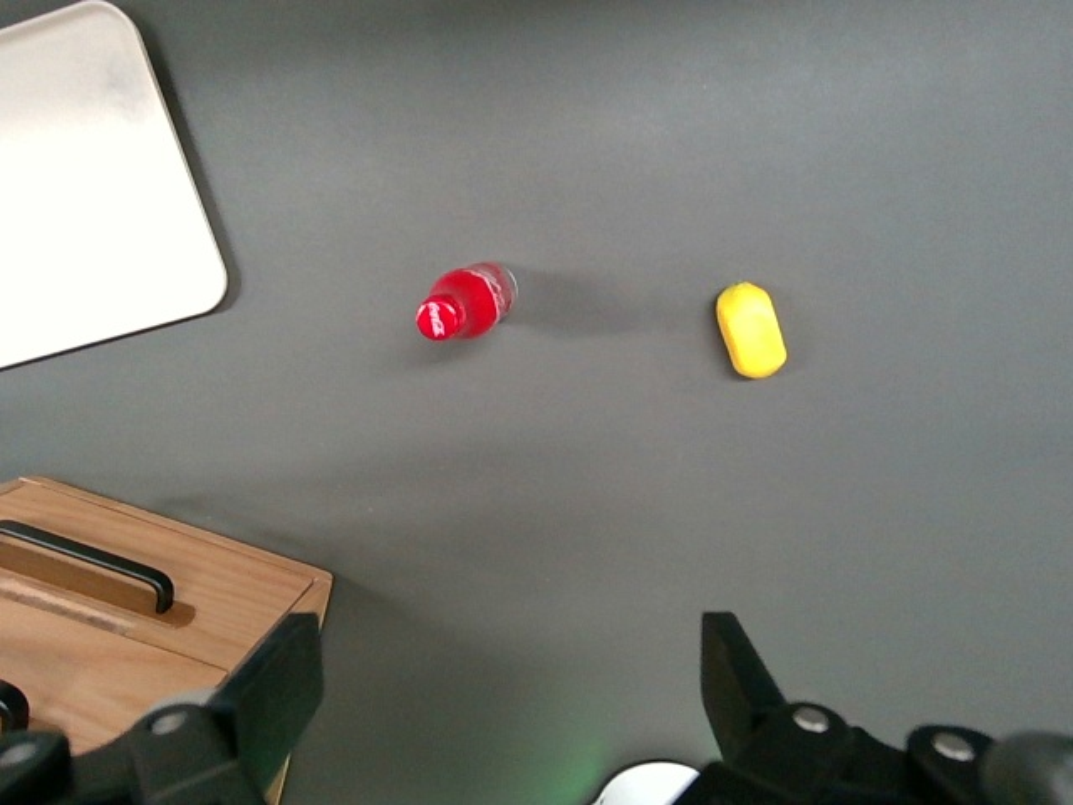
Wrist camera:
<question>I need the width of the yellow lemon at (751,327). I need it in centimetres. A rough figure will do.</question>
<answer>5 centimetres</answer>
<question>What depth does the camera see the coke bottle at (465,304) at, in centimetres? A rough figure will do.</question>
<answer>42 centimetres</answer>
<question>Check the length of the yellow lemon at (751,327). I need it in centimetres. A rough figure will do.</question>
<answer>8 centimetres</answer>
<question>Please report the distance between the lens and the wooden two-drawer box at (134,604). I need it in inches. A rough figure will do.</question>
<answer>21 inches</answer>
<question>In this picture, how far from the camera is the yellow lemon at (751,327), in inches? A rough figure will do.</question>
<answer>20 inches</answer>
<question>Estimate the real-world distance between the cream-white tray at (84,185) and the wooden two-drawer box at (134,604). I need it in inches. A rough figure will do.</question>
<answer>15 inches</answer>
